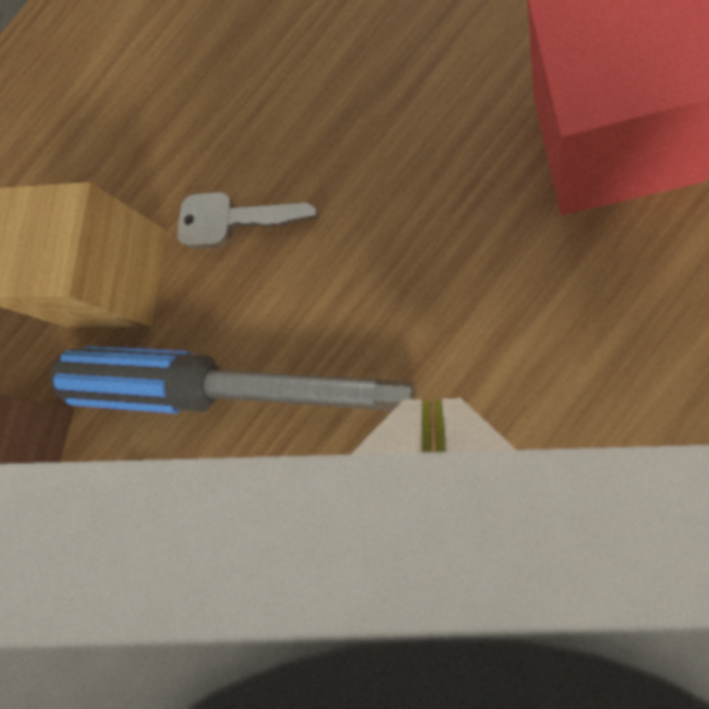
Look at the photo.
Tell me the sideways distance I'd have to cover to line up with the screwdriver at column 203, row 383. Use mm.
66 millimetres to the left, roughly.

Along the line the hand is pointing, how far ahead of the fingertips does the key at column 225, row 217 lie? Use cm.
Approx. 6.3 centimetres.

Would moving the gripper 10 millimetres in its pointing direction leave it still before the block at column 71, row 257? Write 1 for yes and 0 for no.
1

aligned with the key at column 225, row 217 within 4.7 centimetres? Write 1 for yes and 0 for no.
0

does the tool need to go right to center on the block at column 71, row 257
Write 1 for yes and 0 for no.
0

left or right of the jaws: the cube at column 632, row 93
Should be right.

